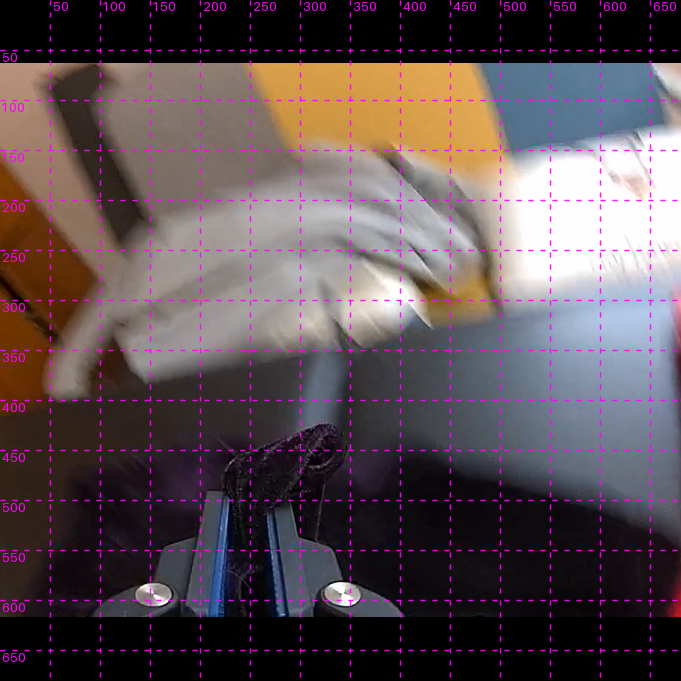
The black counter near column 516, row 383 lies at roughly 0.32 meters from the camera.
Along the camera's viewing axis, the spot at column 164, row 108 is 0.80 meters out.
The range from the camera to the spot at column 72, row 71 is 0.83 meters.
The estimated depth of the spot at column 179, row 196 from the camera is 0.91 meters.
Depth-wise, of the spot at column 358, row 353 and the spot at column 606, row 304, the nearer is the spot at column 606, row 304.
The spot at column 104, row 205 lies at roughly 1.00 meters from the camera.
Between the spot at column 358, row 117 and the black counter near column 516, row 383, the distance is 0.63 meters.
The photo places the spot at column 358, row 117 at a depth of 0.77 meters.
